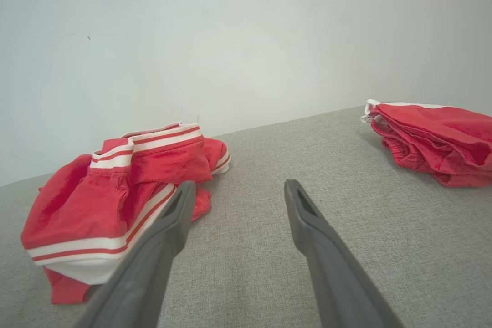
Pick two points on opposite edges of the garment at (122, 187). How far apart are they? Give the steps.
Physical span ≈ 18.5 cm
Edge pixels: (40, 264), (192, 124)
Span in pixels = √((192 − 40)² + (264 − 124)²) = 207 px
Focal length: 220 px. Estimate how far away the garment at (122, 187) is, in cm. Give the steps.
Distance = focal length × physical span ÷ span in pixels = 220 × 18.5 ÷ 207 = 19.7 cm
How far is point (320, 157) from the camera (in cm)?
30.5
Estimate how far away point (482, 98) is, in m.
0.59
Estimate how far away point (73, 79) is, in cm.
54.9
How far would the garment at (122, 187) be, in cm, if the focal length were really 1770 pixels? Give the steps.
Distance = focal length × physical span ÷ span in pixels = 1770 × 18.5 ÷ 207 = 158.2 cm
